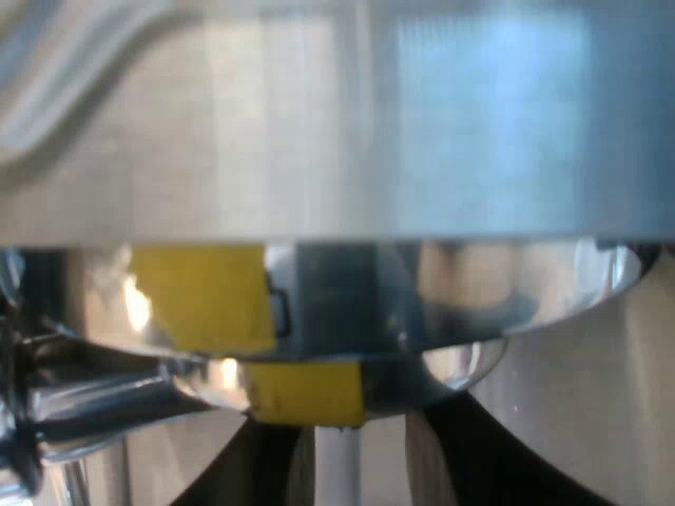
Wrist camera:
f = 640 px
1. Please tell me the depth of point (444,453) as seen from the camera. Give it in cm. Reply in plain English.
Somewhere near 7.7 cm.
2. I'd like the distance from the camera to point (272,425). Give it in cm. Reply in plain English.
I'd say 8.4 cm.
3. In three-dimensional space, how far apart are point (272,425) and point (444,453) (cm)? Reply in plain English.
~2.2 cm
